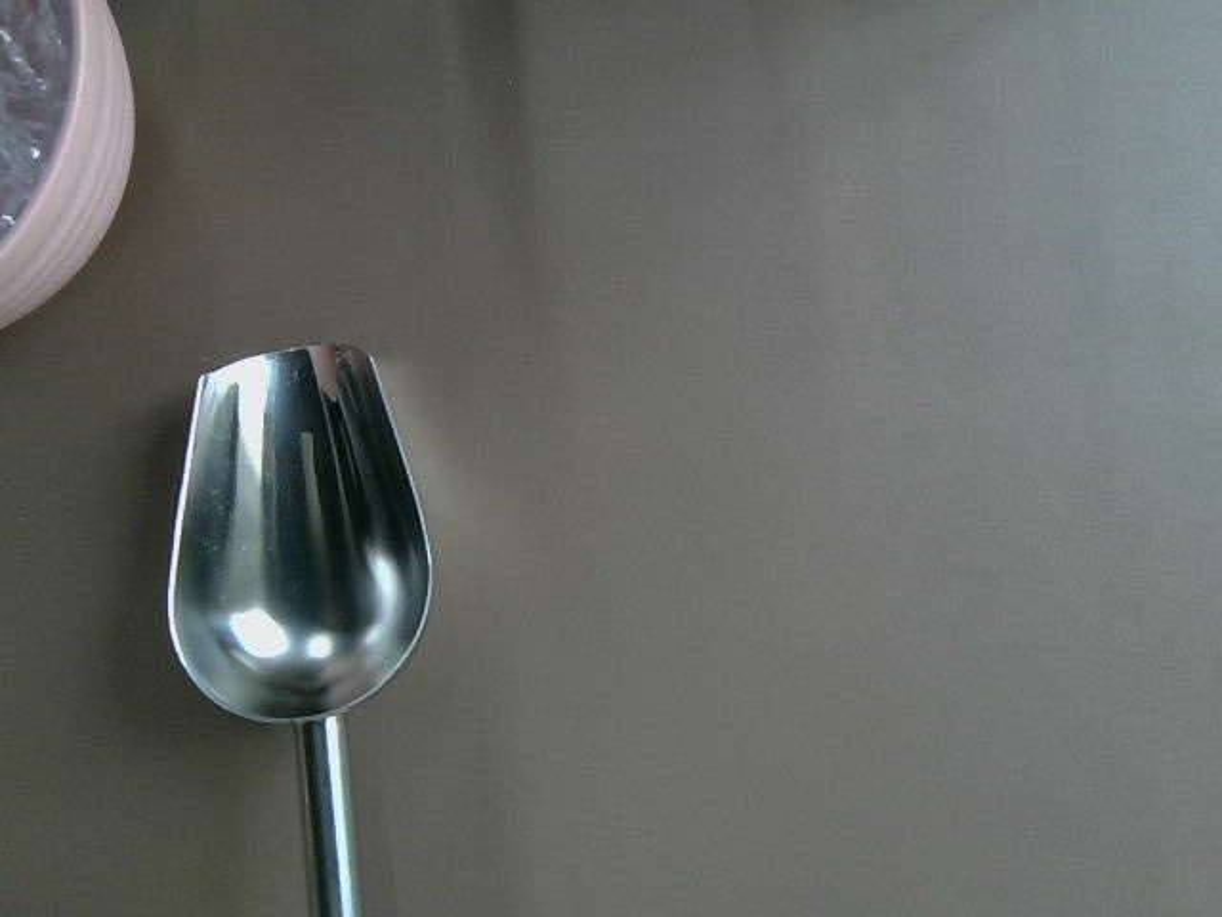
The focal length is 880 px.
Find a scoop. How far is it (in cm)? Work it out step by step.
Pixel: (298, 564)
Edge pixels: (169, 612), (416, 641)
Apparent size = sqrt((416 - 169)^2 + (641 - 612)^2) = 249 px
Actual size ≈ 8.9 cm
Distance from the camera = focal length * actual size / apparent size = 880 * 8.9 / 249 = 31.5 cm
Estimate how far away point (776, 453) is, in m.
0.36
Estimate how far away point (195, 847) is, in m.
0.36
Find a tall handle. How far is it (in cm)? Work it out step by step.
Pixel: (319, 736)
Edge pixels: (305, 818), (353, 815)
Apparent size = sqrt((353 - 305)^2 + (818 - 815)^2) = 48 px
Actual size ≈ 1.6 cm
Distance from the camera = focal length * actual size / apparent size = 880 * 1.6 / 48 = 29.3 cm
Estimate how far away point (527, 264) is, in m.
0.37
